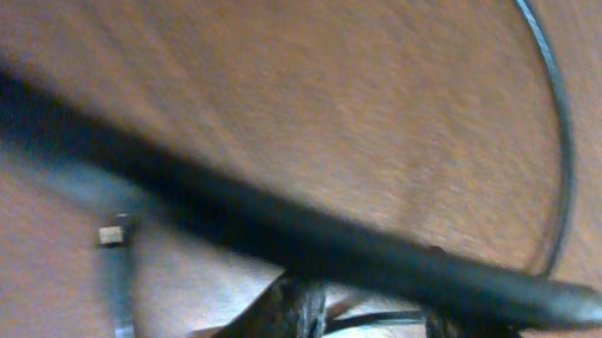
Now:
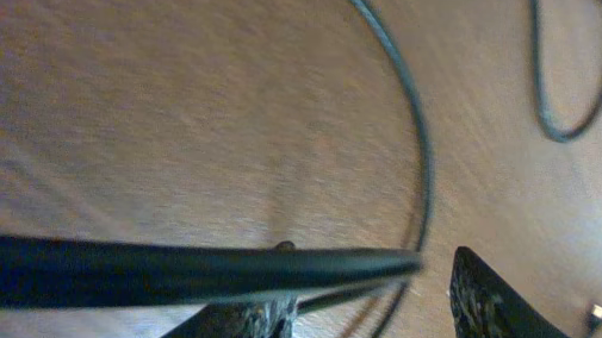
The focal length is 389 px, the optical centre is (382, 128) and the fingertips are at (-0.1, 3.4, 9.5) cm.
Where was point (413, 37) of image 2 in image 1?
[573, 49]
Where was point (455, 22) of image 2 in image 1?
out of view
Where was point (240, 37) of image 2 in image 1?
[403, 33]
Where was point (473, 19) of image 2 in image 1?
out of view
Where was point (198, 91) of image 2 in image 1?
[358, 81]
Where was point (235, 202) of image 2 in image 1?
[373, 196]
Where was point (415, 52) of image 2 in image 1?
[573, 67]
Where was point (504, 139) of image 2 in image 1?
out of view
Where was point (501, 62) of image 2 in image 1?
out of view
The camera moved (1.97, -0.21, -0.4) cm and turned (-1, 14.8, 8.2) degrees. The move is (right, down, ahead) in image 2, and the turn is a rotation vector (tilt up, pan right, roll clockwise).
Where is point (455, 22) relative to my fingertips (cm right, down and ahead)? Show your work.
Match in image 1: out of view, so can't triangulate
Depth ≈ 22.9 cm
Right of the camera = (x - centre x) × depth / focal length = (455 - 382) × 22.9 / 389 = 4.3 cm
Down from the camera = (y - centre y) × depth / focal length = (22 - 128) × 22.9 / 389 = -6.2 cm
From the fingertips = (right, down, depth) - fingertips = (4.3, -6.2, 22.9) - (-0.1, 3.4, 9.5) = (4.4, -9.6, 13.4) cm
Would the fingertips close on that exact spot? no
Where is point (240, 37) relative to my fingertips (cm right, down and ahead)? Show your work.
Match in image 1: (403, 33)
Lens distortion: small
With the camera's turn undone = (403, 33) rotated by (1, -14.8, -8.2) degrees = (287, 29)
Disparity in x = 287 - 240 = 47 px
Pixels from centre = 287 - 382 = -95 px
Depth = (focal length × move right - pixels from centre × move ahead) / disparity = (389 × 1.97 - (-95) × (-0.4)) / 47 = (766.33 - 38) / 47 = 728.33 / 47 = 15.5 cm
Right of the camera = (x - centre x) × depth / focal length = (240 - 382) × 15.5 / 389 = -5.7 cm
Down from the camera = (y - centre y) × depth / focal length = (37 - 128) × 15.5 / 389 = -3.6 cm
From the fingertips = (right, down, depth) - fingertips = (-5.7, -3.6, 15.5) - (-0.1, 3.4, 9.5) = (-5.6, -7.0, 6.0) cm
Would the fingertips close on that exact spot? no
